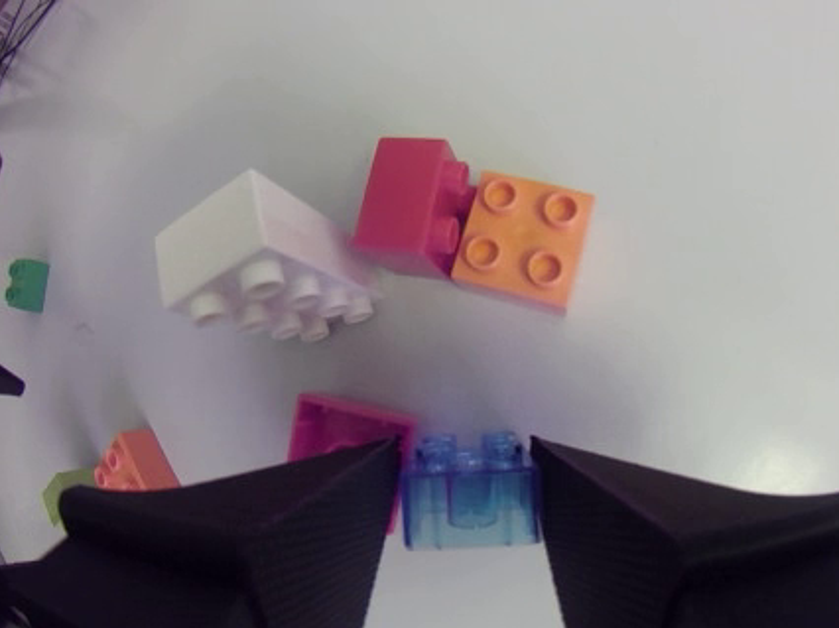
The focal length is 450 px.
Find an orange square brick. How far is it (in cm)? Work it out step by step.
Pixel: (520, 247)
Opposite edges: (466, 223), (580, 253)
Size in the image = sqrt((580 - 466)**2 + (253 - 223)**2) = 118 px
True size ~ 3.0 cm
Depth = focal length * true size / size in the image = 450 * 3.0 / 118 = 11.4 cm
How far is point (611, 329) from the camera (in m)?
0.12
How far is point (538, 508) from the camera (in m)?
0.10
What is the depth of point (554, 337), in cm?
12.6
